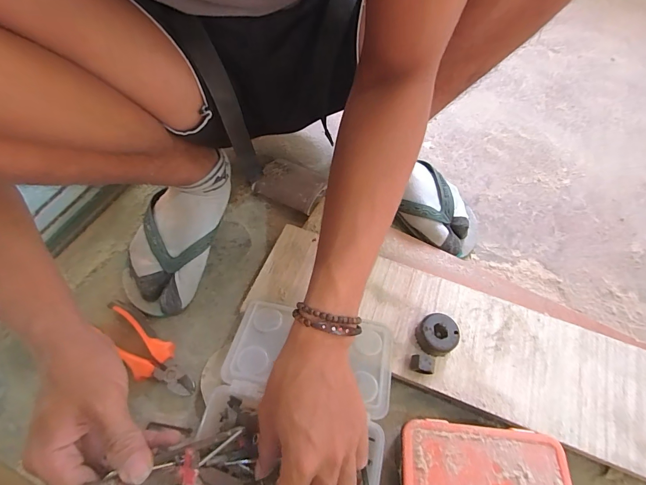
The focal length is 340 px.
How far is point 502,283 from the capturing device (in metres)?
0.431

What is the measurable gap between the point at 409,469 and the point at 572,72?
0.847 m

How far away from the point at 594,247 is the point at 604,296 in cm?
7.7

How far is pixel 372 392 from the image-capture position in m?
0.329

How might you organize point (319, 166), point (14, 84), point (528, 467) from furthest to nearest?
point (319, 166) > point (528, 467) > point (14, 84)

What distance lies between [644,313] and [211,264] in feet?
1.818

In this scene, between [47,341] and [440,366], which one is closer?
[47,341]

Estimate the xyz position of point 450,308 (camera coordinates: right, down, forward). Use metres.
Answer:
(0.147, 0.077, 0.393)

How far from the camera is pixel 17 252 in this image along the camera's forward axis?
28.1cm

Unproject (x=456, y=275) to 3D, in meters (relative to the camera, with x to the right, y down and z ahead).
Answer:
(0.170, 0.041, 0.433)

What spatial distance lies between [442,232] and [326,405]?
0.287 m

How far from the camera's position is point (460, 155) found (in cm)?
57.8

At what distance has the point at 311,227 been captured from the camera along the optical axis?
473 millimetres

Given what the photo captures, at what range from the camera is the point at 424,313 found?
39.2 cm

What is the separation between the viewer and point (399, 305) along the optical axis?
0.396m

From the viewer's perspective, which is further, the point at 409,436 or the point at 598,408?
the point at 598,408

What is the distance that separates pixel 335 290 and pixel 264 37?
10.61 inches

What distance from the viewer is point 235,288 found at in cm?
44.5

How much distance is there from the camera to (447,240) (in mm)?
454

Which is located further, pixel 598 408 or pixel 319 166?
pixel 319 166

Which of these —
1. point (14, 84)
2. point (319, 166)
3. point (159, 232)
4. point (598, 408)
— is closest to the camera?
point (14, 84)

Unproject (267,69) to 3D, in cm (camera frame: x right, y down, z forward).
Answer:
(-6.2, -19.1, 37.7)

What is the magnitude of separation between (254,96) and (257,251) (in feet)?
0.645
